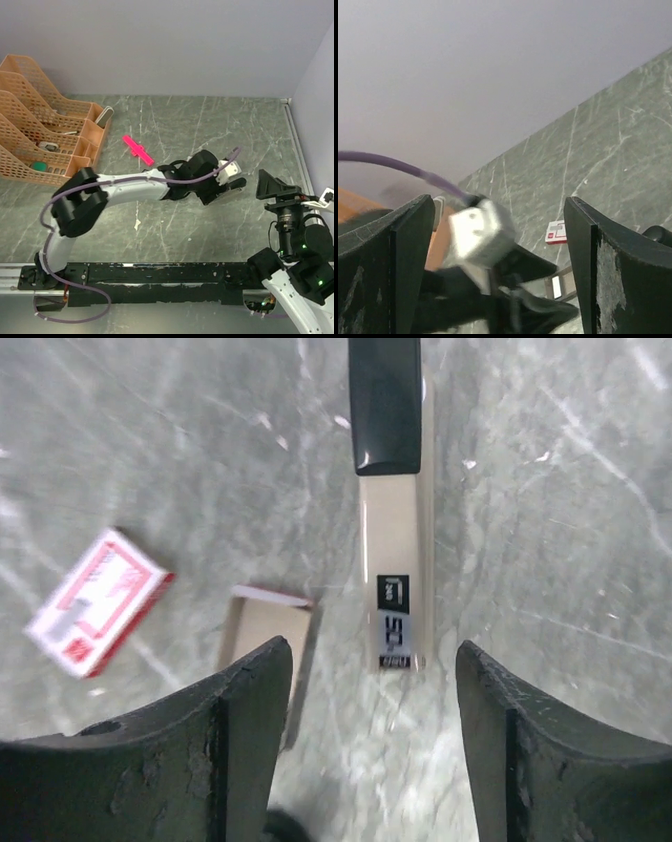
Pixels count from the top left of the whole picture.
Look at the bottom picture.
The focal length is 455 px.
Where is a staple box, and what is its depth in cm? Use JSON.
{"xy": [97, 602], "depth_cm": 22.4}
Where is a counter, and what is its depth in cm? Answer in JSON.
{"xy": [630, 601], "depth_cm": 21.3}
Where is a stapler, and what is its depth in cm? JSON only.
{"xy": [397, 547], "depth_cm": 17.8}
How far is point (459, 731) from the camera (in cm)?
21.9
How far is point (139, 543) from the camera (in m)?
0.23
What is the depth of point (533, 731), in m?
0.07
